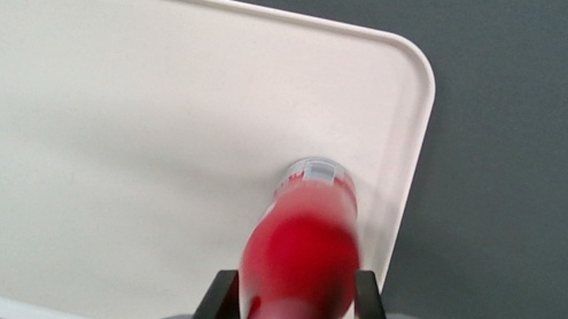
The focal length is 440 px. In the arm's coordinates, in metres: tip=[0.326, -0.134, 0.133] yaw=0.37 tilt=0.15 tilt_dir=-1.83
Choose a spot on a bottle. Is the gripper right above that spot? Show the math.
Bottle: at (301, 256)
Where the gripper would land: (321, 173)
Offset right in the image ≈ 0.006 m, after correcting for the viewing angle (in raw pixels, the point is left of the landing spot)
Offset up in the image ≈ 0.018 m, after correcting for the viewing angle (in raw pixels, the point is below the landing spot)
Image right, in the arm's axes = (cos(yaw), sin(yaw)) = (cos(0.37), sin(0.37)) = (0.932, 0.362)
Image up, in the arm's axes = (-sin(yaw), cos(yaw)) = (-0.362, 0.932)
Move = offset right × image right + offset up × image up = 0.006 × (0.932, 0.362) + 0.018 × (-0.362, 0.932) = (-0.001, 0.019) m
New position = tip + move = (0.326, -0.134) + (-0.001, 0.019) = (0.325, -0.115) m
Length of the move = √((-0.001)² + 0.019²) = 0.019 m
Lined up (within 0.02 m)? 0.019 < 0.02, so yes
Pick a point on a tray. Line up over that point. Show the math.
Tray: at (117, 130)
Where the gripper would land: (321, 173)
Offset right in the image ≈ -0.131 m
Offset up in the image ≈ 0.029 m
Image right, in the arm's axes = (cos(yaw), sin(yaw)) = (cos(0.37), sin(0.37)) = (0.932, 0.362)
Image up, in the arm's axes = (-sin(yaw), cos(yaw)) = (-0.362, 0.932)
Move = offset right × image right + offset up × image up = -0.131 × (0.932, 0.362) + 0.029 × (-0.362, 0.932) = (-0.133, -0.020) m
New position = tip + move = (0.326, -0.134) + (-0.133, -0.020) = (0.193, -0.154) m
Length of the move = √((-0.133)² + (-0.020)²) = 0.134 m
Lined up to begin with (within 0.02 m)? 0.134 ≥ 0.02, so no
